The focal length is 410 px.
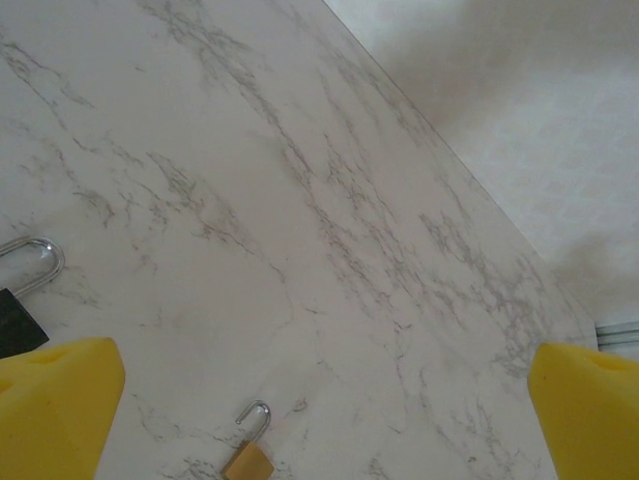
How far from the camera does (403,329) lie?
1.298ft

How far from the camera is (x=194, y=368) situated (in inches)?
9.79

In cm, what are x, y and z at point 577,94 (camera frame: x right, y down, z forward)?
(31.4, -17.6, 48.4)

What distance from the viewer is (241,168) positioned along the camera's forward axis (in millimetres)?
321

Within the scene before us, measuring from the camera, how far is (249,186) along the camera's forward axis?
1.053ft

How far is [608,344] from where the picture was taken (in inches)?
31.69

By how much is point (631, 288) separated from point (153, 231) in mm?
809

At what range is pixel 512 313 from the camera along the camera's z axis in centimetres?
56.7

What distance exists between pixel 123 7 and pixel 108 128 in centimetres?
10.5

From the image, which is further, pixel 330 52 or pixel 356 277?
pixel 330 52

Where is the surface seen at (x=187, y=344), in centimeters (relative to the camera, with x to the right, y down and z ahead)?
(-8.1, 6.5, 25.0)

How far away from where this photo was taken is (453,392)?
41.7cm

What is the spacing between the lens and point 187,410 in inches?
9.39

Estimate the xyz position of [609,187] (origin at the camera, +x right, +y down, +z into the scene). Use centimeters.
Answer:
(41.4, -7.5, 56.9)

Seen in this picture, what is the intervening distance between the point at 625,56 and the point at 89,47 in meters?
0.524

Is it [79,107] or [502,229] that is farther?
[502,229]

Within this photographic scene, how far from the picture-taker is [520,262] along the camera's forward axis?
644 millimetres

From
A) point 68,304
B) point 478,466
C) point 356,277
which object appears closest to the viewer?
point 68,304

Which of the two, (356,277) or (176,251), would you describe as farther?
(356,277)

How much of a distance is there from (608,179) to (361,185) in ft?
1.276

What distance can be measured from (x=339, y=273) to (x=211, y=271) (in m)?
0.123

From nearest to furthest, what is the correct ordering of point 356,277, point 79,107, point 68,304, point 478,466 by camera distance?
1. point 68,304
2. point 79,107
3. point 356,277
4. point 478,466
